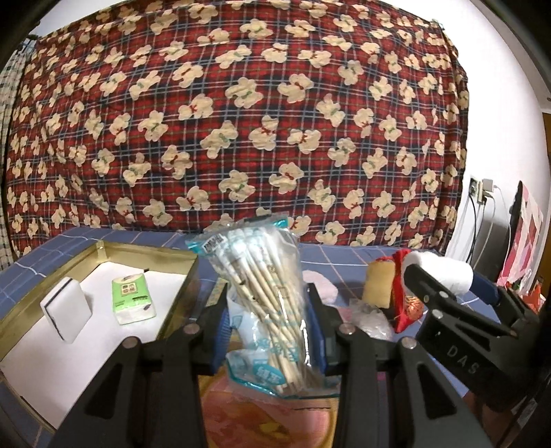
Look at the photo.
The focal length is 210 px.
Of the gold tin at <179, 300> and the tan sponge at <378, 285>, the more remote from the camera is the tan sponge.
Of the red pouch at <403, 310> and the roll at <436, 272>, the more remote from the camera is the red pouch.
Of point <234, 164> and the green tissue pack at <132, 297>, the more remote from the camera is point <234, 164>.
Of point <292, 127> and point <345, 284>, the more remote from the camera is point <292, 127>.
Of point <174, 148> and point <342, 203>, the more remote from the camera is point <342, 203>.
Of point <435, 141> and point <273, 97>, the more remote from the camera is point <435, 141>.
